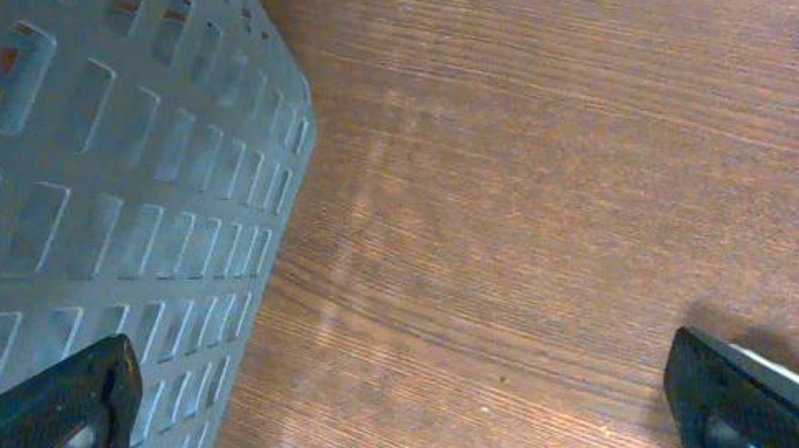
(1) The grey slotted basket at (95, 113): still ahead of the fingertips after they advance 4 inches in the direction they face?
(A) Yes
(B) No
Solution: B
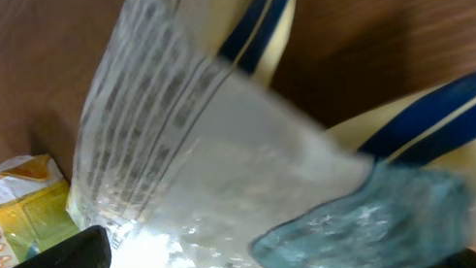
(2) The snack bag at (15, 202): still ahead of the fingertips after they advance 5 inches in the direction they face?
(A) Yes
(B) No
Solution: B
